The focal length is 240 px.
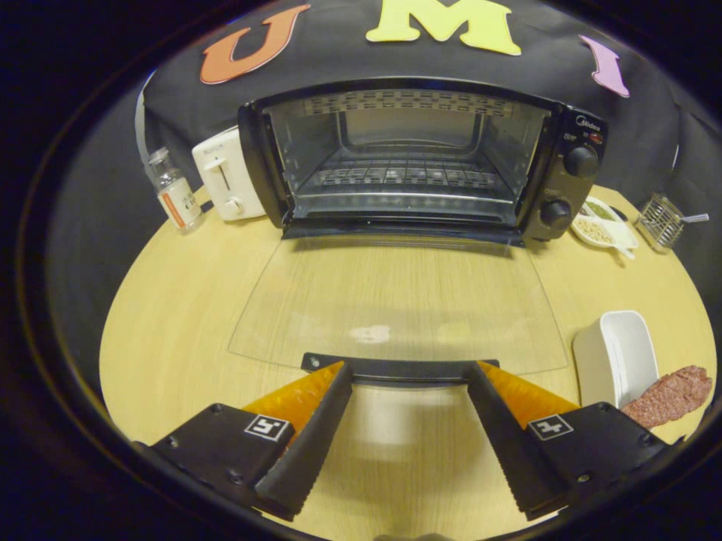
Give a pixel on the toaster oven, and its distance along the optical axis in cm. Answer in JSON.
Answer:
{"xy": [420, 158], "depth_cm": 33.3}

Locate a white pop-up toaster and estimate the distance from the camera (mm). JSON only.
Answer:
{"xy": [226, 179], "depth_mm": 274}

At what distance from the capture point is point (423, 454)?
0.110m

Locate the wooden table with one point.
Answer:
[171,315]

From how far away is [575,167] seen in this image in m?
0.126

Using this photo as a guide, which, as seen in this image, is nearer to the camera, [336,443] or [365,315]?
[336,443]

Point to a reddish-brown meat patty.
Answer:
(672, 397)

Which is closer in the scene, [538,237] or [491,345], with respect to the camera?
[491,345]

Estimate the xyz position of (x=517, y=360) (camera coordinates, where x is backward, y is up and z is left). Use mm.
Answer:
(-148, -83, -118)

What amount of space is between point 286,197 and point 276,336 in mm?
162

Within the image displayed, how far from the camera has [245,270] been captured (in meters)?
0.262

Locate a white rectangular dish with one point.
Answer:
(620, 354)

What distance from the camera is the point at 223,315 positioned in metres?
0.218

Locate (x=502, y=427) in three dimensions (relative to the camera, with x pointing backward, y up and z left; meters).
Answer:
(-0.067, -0.078, -0.054)

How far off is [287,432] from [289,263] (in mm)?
213

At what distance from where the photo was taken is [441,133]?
322mm

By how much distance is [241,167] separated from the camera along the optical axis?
25.9 centimetres

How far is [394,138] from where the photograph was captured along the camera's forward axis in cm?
35.1

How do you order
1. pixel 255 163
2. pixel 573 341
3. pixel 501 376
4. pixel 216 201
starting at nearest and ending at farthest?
pixel 501 376 → pixel 573 341 → pixel 255 163 → pixel 216 201

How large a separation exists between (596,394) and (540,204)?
0.207 metres

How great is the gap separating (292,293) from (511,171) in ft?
0.887

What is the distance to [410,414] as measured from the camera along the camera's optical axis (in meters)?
0.135

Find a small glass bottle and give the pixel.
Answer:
(176, 191)
